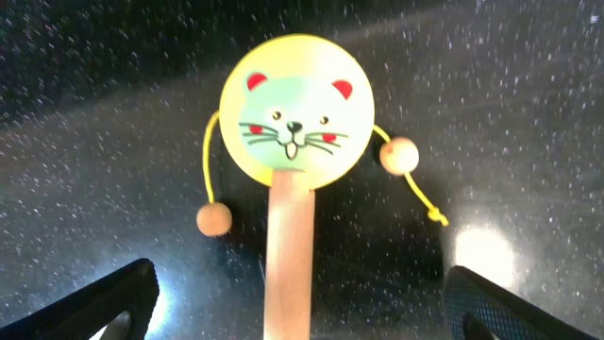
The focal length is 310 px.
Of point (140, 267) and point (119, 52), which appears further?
point (119, 52)

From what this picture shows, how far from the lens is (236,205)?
115 mm

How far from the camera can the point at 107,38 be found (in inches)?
4.65

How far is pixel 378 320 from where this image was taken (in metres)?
0.109

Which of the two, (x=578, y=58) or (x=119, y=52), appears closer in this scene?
(x=578, y=58)

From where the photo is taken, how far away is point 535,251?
101 millimetres

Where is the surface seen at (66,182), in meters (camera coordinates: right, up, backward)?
(-0.095, -0.004, -0.124)

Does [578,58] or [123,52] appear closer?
[578,58]

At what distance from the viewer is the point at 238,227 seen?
0.115m

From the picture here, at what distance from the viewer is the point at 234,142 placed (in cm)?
10.1

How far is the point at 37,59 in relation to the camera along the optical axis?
122 millimetres

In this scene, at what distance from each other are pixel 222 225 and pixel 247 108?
0.041 metres

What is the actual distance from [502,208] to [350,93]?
0.064 metres

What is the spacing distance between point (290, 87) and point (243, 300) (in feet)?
0.261

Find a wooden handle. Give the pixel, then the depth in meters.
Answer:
[287,264], 0.095 meters

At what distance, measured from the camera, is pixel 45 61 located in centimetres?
12.2

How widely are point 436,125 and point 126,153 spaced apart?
0.115 metres

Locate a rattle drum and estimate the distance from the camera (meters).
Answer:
(293,127), 0.096 meters

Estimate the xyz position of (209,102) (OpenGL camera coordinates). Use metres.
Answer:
(-0.034, 0.026, -0.114)
